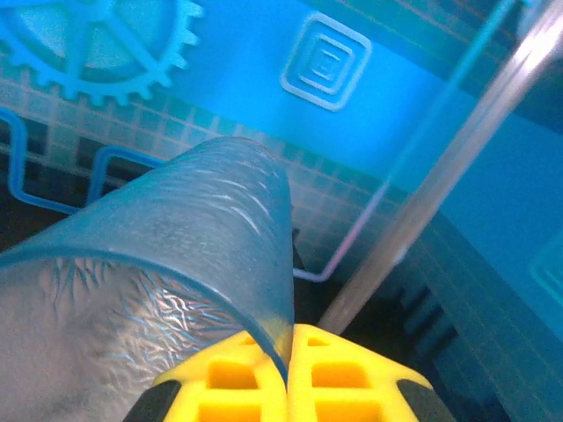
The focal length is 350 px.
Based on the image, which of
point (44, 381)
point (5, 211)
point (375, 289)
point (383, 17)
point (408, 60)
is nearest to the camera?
point (44, 381)

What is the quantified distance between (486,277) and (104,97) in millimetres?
616

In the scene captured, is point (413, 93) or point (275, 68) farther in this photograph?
point (413, 93)

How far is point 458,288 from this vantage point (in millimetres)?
533

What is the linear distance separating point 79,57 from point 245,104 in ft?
0.775

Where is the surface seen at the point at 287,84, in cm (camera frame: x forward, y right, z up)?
(52.0, 0.7, 19.7)

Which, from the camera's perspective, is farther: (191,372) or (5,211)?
(5,211)

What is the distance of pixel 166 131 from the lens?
1.771 feet

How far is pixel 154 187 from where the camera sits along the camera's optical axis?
0.096 meters

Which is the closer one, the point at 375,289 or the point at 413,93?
the point at 413,93

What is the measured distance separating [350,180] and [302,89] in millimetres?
186

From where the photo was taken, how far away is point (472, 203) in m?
0.552

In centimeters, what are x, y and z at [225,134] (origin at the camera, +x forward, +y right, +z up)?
(55.2, -9.2, 12.9)

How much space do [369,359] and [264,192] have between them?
2.79 inches

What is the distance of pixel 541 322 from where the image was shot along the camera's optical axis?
0.411 metres

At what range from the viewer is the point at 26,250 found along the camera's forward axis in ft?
0.208

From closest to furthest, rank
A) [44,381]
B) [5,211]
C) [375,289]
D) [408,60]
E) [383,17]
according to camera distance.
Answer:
1. [44,381]
2. [383,17]
3. [408,60]
4. [5,211]
5. [375,289]

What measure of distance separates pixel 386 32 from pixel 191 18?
0.276 meters

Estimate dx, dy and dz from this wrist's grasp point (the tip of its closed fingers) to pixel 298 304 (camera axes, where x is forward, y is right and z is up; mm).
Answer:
(689, 35, -170)

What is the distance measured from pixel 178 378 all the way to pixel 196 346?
0.066 m

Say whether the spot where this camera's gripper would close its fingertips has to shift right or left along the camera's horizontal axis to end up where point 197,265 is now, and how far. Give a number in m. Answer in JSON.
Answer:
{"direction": "left", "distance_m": 0.018}

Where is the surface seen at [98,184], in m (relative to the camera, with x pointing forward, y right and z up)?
(0.572, -0.307, 0.051)

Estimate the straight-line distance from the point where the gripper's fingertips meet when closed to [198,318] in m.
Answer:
0.050

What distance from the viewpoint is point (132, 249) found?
0.208 feet

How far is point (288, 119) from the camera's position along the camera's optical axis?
54.9 cm

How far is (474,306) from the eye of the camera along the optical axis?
49.9 centimetres

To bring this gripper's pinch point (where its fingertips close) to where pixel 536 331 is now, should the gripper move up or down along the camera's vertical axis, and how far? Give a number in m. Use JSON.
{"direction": "down", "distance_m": 0.107}
